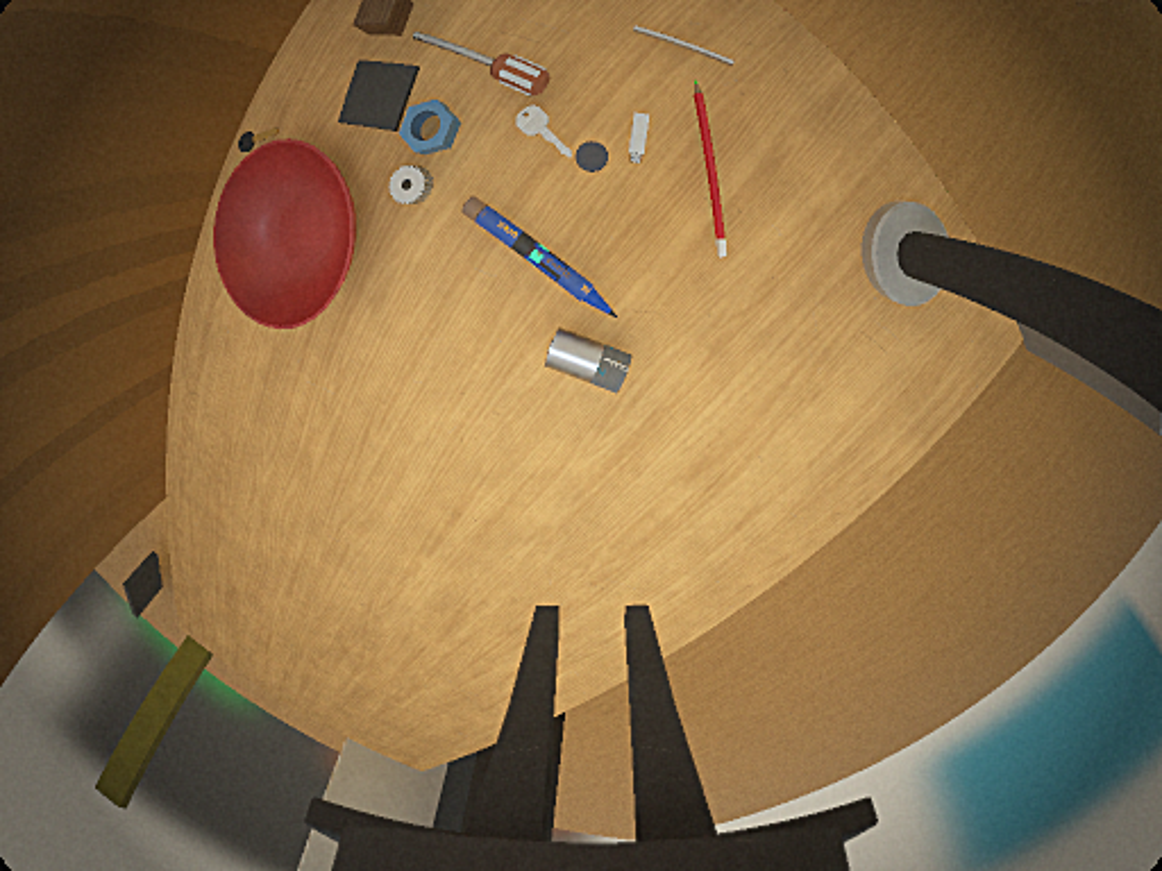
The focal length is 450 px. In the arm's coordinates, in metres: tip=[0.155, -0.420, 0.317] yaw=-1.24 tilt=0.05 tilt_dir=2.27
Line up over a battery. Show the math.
Battery: at (588, 359)
Going straight down, the gripper lands at: (607, 323)
Error right in the image ≈ -0.013 m
Error up in the image ≈ -0.021 m
Image right, in the arm's axes = (cos(yaw), sin(yaw)) = (cos(-1.24), sin(-1.24)) = (0.325, -0.946)
Image up, in the arm's axes = (-sin(yaw), cos(yaw)) = (0.946, 0.325)
Move = error right × image right + error up × image up = -0.013 × (0.325, -0.946) + (-0.021) × (0.946, 0.325) = (-0.024, 0.005) m
New position = tip + move = (0.155, -0.420) + (-0.024, 0.005) = (0.131, -0.415) m
Distance to move = √((-0.024)² + 0.005²) = 0.025 m
Lined up before moving (within 0.02 m)? 0.025 ≥ 0.02, so no
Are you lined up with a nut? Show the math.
Nut: at (420, 119)
Going straight down, the gripper lands at: (607, 323)
Error right in the image ≈ -0.141 m
Error up in the image ≈ 0.174 m
Image right, in the arm's axes = (cos(yaw), sin(yaw)) = (cos(-1.24), sin(-1.24)) = (0.325, -0.946)
Image up, in the arm's axes = (-sin(yaw), cos(yaw)) = (0.946, 0.325)
Move = error right × image right + error up × image up = -0.141 × (0.325, -0.946) + 0.174 × (0.946, 0.325) = (0.119, 0.190) m
New position = tip + move = (0.155, -0.420) + (0.119, 0.190) = (0.274, -0.230) m
Distance to move = √(0.119² + 0.190²) = 0.224 m
Lined up (within 0.02 m)? 0.224 ≥ 0.02, so no
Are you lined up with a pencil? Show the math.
Pencil: at (711, 171)
Going straight down, the gripper lands at: (607, 323)
Error right in the image ≈ 0.076 m
Error up in the image ≈ 0.123 m
Image right, in the arm's axes = (cos(yaw), sin(yaw)) = (cos(-1.24), sin(-1.24)) = (0.325, -0.946)
Image up, in the arm's axes = (-sin(yaw), cos(yaw)) = (0.946, 0.325)
Move = error right × image right + error up × image up = 0.076 × (0.325, -0.946) + 0.123 × (0.946, 0.325) = (0.141, -0.032) m
New position = tip + move = (0.155, -0.420) + (0.141, -0.032) = (0.296, -0.452) m
Distance to move = √(0.141² + (-0.032)²) = 0.145 m
Lined up (within 0.02 m)? 0.145 ≥ 0.02, so no
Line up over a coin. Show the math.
Coin: at (591, 157)
Going straight down, the gripper lands at: (607, 323)
Error right in the image ≈ -0.012 m
Error up in the image ≈ 0.131 m
Image right, in the arm's axes = (cos(yaw), sin(yaw)) = (cos(-1.24), sin(-1.24)) = (0.325, -0.946)
Image up, in the arm's axes = (-sin(yaw), cos(yaw)) = (0.946, 0.325)
Move = error right × image right + error up × image up = -0.012 × (0.325, -0.946) + 0.131 × (0.946, 0.325) = (0.120, 0.054) m
New position = tip + move = (0.155, -0.420) + (0.120, 0.054) = (0.275, -0.366) m
Distance to move = √(0.120² + 0.054²) = 0.132 m
Lined up before moving (within 0.02 m)? 0.132 ≥ 0.02, so no
